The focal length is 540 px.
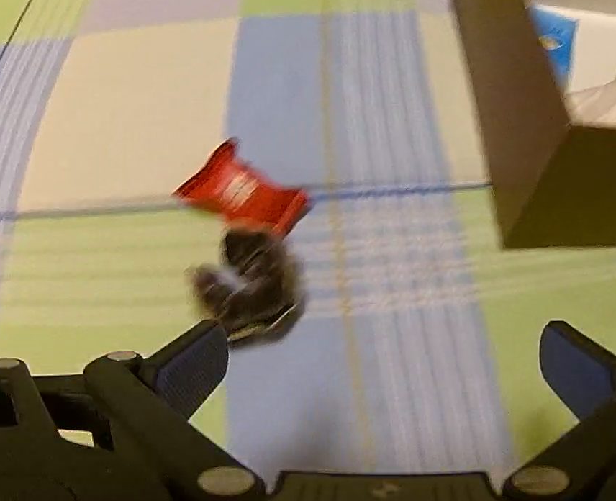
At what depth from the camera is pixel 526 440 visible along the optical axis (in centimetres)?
25.7

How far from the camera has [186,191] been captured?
314mm

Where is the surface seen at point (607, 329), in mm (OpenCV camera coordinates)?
(176, 51, 282)

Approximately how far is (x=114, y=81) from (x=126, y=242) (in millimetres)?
139

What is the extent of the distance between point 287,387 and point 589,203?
0.19 m

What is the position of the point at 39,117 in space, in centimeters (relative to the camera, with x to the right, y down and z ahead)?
(-20.7, -9.4, 36.3)

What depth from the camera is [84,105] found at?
366 millimetres

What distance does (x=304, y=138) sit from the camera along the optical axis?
349mm

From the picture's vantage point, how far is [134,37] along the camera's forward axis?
15.60 inches

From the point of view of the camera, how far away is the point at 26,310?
0.30 m

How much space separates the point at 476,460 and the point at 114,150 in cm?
29.5

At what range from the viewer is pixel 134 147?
1.145 feet

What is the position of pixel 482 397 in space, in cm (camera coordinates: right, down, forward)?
(9.1, 8.1, 27.0)

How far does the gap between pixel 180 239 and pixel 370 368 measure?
0.444 feet

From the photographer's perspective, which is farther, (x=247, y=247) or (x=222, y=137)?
(x=222, y=137)

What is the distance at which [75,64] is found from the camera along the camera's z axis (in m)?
0.39

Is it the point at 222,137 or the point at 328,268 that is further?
the point at 222,137

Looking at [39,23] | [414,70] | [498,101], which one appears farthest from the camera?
[39,23]

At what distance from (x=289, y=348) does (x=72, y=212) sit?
0.547ft

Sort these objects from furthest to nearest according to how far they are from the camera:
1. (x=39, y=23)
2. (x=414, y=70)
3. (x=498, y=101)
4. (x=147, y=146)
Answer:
(x=39, y=23), (x=414, y=70), (x=147, y=146), (x=498, y=101)

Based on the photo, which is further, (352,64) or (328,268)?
(352,64)

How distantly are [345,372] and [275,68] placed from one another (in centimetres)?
22.6

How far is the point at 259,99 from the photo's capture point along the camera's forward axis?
0.36 meters
